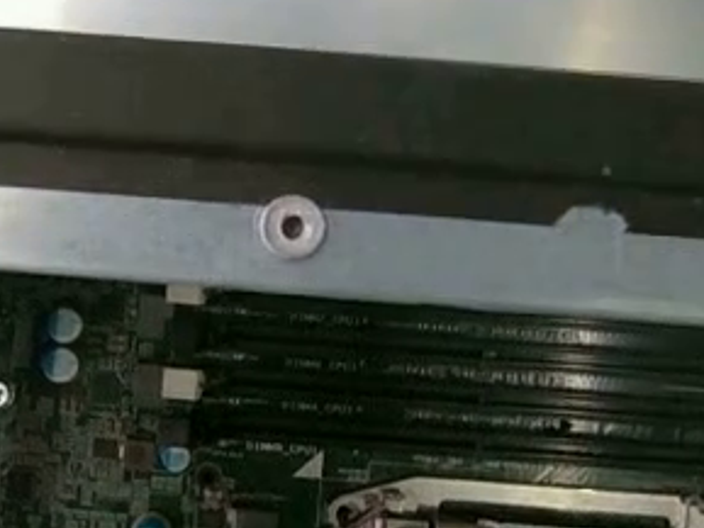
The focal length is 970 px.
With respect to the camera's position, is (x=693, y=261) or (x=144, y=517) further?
(x=144, y=517)

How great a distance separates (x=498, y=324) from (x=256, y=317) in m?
0.055

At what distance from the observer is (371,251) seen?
0.248ft

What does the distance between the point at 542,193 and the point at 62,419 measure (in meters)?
0.165

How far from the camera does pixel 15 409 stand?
214mm

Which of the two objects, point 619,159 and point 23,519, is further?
point 23,519

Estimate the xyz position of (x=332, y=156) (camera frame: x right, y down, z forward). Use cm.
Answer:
(-0.2, -0.8, 7.4)

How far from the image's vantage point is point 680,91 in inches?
3.10

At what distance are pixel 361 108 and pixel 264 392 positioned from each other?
154 millimetres

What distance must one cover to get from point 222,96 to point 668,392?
188 mm

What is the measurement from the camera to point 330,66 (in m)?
0.074

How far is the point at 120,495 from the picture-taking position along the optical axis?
0.218m

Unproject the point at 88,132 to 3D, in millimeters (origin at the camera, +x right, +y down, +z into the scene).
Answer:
(-20, -10, 71)

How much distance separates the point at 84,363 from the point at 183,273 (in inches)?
5.98

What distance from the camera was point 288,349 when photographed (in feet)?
0.728

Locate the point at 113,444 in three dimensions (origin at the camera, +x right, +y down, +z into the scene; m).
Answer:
(-0.054, 0.041, 0.217)

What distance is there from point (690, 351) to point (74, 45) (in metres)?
0.197

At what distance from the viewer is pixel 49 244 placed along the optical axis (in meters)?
0.072

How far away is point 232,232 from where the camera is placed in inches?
2.91

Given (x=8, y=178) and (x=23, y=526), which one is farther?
(x=23, y=526)

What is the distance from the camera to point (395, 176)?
7.6 centimetres
